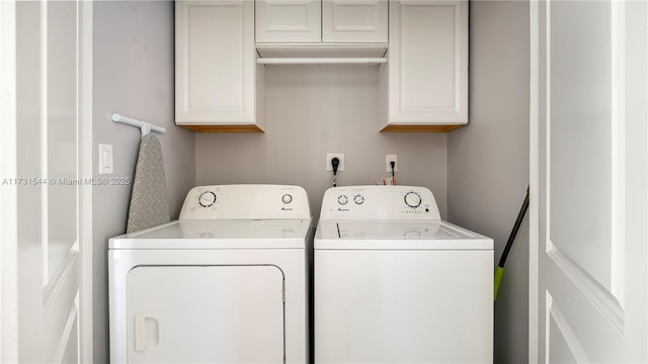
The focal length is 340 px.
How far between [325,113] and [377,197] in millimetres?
685

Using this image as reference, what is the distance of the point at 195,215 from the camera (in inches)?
69.8

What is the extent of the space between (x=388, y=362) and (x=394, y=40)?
150 cm

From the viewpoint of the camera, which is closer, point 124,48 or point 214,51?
point 124,48

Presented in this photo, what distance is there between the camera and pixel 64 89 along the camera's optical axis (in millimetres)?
759

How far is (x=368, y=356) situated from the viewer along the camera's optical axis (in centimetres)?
117

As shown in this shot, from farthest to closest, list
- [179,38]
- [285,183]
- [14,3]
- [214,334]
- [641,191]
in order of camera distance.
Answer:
[285,183], [179,38], [214,334], [14,3], [641,191]

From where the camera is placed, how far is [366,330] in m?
1.17

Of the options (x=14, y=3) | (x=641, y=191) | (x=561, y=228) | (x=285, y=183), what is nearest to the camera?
(x=641, y=191)

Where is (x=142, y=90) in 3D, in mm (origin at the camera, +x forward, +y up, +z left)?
(1450, 396, 785)

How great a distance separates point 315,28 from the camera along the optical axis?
1768 millimetres

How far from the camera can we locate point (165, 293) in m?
1.15

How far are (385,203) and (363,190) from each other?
136mm

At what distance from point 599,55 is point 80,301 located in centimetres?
130

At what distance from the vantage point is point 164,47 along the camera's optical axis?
5.49 feet

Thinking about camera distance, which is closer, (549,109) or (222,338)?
(549,109)

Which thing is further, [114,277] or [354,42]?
[354,42]

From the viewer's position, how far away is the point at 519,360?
4.43ft

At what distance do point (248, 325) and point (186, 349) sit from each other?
0.23 m

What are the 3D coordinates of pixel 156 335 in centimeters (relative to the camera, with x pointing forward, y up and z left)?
(116, -53, 58)

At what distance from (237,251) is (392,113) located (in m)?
1.10

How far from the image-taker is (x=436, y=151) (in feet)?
7.13

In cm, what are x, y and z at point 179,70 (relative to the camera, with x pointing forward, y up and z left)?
(176, 59, 76)
